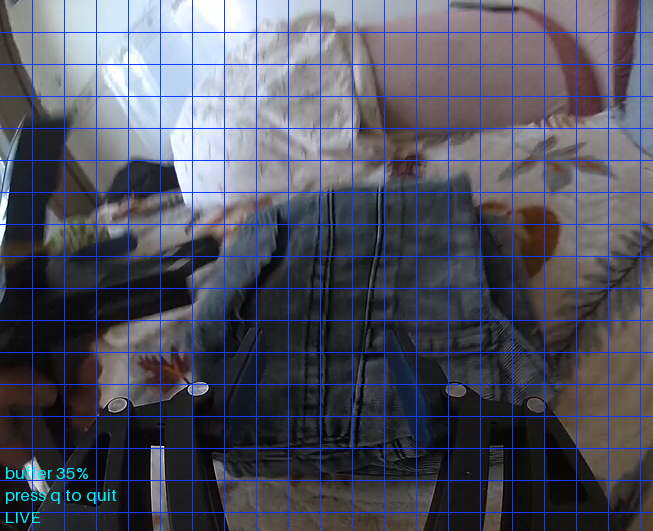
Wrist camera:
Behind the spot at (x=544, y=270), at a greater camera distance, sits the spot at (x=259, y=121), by 195 mm.
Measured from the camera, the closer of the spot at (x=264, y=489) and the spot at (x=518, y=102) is the spot at (x=264, y=489).
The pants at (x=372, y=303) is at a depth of 157 mm.
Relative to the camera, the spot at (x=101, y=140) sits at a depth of 854 mm.
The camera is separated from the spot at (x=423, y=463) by 118 mm.
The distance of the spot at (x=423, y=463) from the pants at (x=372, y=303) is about 96 mm.
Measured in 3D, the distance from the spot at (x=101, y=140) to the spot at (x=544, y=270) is 1434 mm.
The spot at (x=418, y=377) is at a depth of 80 mm.
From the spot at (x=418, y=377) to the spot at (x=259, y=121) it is 398 mm.
